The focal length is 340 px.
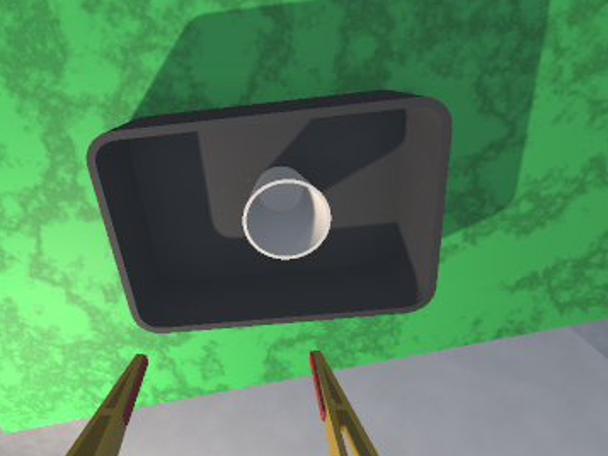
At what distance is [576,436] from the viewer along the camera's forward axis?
0.634m

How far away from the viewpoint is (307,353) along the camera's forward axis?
0.478 meters

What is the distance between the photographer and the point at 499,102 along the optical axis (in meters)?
0.360

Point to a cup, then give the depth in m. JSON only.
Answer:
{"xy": [285, 215], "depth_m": 0.365}

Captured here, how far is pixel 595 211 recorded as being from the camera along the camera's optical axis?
1.425 feet

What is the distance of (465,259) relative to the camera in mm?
441

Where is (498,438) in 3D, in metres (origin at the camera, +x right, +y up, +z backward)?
(0.298, -0.332, -0.643)

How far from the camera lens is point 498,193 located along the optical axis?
406 mm

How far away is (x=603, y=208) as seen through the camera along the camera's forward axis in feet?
1.423

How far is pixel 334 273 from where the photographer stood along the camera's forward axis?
408 mm

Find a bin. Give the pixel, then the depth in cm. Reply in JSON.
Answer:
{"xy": [210, 184], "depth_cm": 34.9}
